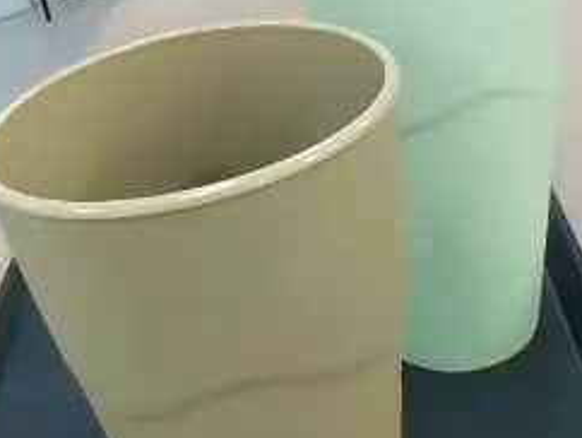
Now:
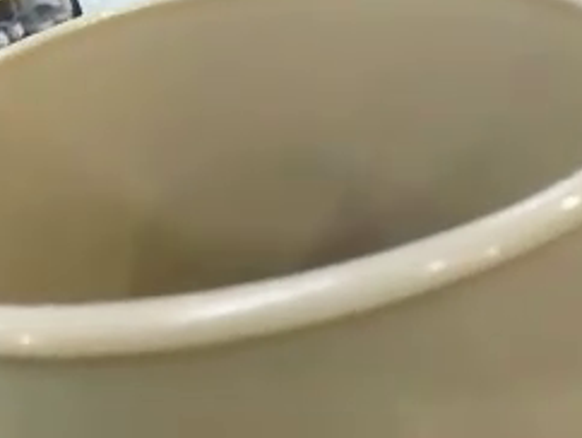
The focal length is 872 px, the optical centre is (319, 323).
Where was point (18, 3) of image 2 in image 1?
out of view
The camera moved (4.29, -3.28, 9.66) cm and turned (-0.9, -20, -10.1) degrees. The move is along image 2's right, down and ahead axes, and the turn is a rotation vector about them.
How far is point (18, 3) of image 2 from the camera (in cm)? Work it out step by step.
Same point in image 1: out of view, so can't triangulate
Depth: about 311.7 cm
